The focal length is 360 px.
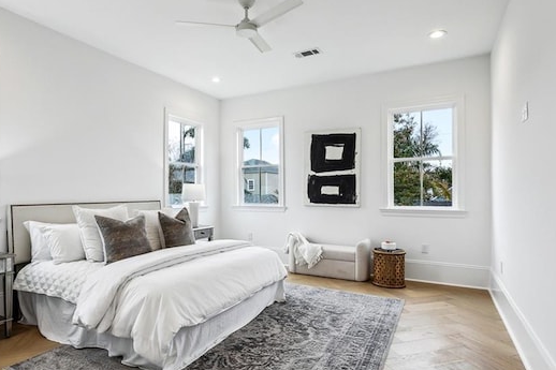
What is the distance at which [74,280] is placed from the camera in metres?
2.67

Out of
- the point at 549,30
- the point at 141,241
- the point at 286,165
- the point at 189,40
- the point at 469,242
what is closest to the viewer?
the point at 549,30

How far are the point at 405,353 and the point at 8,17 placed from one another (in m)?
4.42

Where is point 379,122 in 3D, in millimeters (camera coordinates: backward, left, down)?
(-4997, -1390, -860)

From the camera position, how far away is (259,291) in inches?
126

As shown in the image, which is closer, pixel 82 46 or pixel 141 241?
pixel 141 241

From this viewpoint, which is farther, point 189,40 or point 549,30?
point 189,40

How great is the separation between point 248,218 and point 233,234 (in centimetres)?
41

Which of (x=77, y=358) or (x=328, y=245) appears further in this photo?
(x=328, y=245)

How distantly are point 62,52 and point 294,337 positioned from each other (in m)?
3.62

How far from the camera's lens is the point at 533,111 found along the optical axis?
2387 millimetres

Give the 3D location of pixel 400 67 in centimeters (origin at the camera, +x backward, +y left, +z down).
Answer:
(-478, -161, -156)

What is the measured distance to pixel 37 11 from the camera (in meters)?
3.12

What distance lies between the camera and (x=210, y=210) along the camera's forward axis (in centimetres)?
595

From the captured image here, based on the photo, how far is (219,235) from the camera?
6.13m

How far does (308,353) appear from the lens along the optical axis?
2639 mm

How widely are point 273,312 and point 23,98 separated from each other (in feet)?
10.3

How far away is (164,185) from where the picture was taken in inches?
195

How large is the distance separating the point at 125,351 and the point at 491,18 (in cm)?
421

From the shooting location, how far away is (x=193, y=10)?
3.15 m

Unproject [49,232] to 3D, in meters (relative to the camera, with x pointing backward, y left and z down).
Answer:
(-3.04, 2.01, 0.42)

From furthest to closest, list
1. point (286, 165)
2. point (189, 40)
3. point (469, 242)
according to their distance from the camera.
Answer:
point (286, 165), point (469, 242), point (189, 40)

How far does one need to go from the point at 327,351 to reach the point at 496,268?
2340 mm
